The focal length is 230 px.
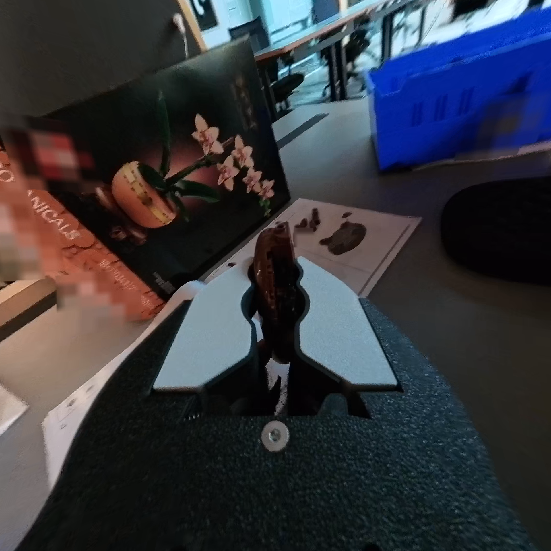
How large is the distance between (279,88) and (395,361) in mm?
3055

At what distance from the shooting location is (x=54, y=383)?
245 mm

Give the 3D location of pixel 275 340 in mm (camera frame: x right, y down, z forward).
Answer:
(0, 31, 110)

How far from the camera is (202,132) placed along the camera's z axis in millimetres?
236

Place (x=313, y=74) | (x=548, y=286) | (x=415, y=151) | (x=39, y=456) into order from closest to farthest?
(x=548, y=286)
(x=39, y=456)
(x=415, y=151)
(x=313, y=74)

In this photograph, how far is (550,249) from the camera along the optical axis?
17.3 cm

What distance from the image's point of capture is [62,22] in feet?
0.765

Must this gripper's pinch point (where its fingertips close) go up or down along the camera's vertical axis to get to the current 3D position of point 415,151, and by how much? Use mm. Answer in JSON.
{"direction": "up", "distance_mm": 156}

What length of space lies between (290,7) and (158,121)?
6.091 metres

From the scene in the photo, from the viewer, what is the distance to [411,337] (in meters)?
0.175

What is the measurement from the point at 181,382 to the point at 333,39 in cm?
304.7

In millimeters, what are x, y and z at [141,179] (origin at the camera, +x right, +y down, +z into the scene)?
(-125, -89, 215)

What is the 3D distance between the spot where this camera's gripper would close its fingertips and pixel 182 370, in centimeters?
8.9

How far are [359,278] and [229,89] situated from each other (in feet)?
0.773

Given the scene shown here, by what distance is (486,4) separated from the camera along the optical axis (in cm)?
113.4

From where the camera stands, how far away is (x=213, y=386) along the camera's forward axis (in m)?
0.064

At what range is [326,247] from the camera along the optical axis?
0.270m

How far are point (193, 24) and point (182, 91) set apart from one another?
185mm

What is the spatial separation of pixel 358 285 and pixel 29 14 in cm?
40.6

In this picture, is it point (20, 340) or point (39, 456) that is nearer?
point (39, 456)

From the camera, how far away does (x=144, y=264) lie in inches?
9.65

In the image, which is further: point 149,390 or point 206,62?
point 206,62

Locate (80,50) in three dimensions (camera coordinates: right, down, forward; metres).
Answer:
(-0.206, -0.237, 0.244)

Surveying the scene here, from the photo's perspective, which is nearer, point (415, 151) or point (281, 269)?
point (281, 269)

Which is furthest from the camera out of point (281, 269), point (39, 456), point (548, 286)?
point (39, 456)

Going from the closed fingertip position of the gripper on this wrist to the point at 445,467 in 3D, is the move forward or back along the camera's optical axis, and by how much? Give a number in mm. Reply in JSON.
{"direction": "back", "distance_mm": 96}

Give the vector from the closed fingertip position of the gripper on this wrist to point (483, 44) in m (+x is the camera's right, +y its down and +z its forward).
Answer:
(0.319, -0.346, 0.210)
